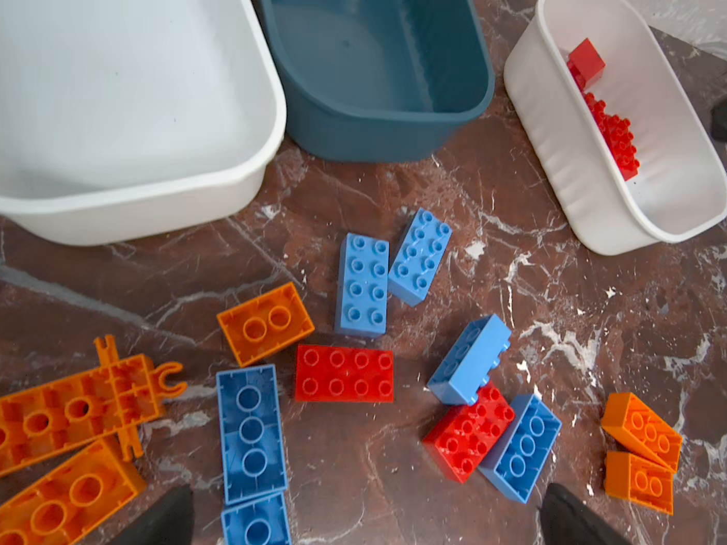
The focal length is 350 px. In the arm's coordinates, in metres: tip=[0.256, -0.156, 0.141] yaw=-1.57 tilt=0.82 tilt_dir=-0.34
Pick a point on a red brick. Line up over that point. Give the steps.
Red brick: pixel (344, 373)
Spot straight below the gripper: (290, 460)
Offset right in the picture ~ 0.028 m
Offset up in the picture ~ 0.048 m
Picture right, in the arm's axes = (cos(yaw), sin(yaw)) = (cos(-1.57), sin(-1.57)) = (0.001, -1.000)
Picture up, in the arm's axes = (-sin(yaw), cos(yaw)) = (1.000, 0.001)
Move = offset right * picture right + offset up * picture up = 0.028 * (0.001, -1.000) + 0.048 * (1.000, 0.001) = (0.048, -0.028) m
Target = tip + move = (0.256, -0.156) + (0.048, -0.028) = (0.304, -0.184) m
Distance to move = sqrt(0.048**2 + (-0.028)**2) = 0.056 m
Lined up before moving (within 0.02 m)? 0.056 >= 0.02, so no
